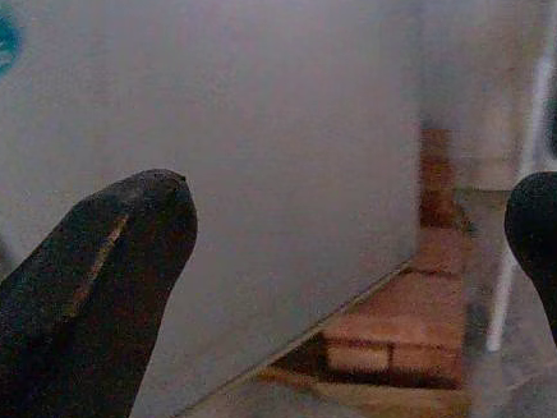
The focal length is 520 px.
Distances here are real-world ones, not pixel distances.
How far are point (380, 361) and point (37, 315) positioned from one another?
799mm

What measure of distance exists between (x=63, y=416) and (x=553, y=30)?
668mm

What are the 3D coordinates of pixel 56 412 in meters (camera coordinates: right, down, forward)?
(-0.026, 0.024, 0.066)

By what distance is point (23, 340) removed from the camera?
0.208 feet

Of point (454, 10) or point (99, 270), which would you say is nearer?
point (99, 270)

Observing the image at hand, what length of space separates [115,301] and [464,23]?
0.959 meters

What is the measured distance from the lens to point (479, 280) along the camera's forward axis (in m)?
0.991

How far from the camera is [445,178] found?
0.944m

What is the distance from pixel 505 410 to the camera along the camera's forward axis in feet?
2.675

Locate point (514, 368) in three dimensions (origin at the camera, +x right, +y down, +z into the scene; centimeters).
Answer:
(39.6, 26.8, 86.1)

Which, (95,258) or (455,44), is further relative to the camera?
(455,44)

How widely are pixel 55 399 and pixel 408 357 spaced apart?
2.594 feet

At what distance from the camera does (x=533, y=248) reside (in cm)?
9.4

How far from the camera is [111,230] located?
75 mm

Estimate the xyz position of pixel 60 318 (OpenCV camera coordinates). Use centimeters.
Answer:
(-2.6, 1.3, 6.5)

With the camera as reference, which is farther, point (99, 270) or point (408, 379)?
point (408, 379)

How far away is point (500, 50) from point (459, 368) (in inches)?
22.39

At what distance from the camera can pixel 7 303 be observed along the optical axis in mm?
67

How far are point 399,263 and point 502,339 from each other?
0.914 feet

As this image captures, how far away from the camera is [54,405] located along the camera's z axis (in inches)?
2.56

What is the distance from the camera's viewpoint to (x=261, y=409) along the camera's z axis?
874 millimetres
